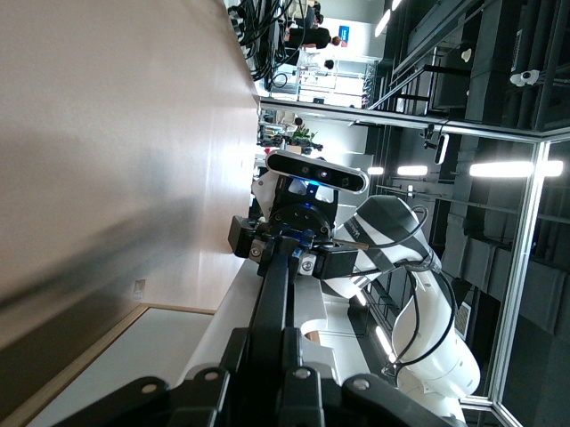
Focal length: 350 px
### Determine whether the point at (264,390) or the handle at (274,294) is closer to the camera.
point at (264,390)

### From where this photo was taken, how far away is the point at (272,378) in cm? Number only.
13.5

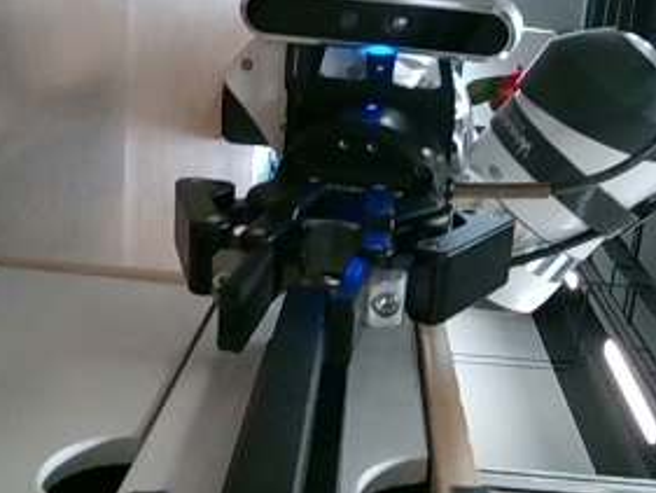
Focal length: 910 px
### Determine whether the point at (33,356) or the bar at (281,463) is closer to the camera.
bar at (281,463)

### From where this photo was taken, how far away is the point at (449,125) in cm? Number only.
35.0

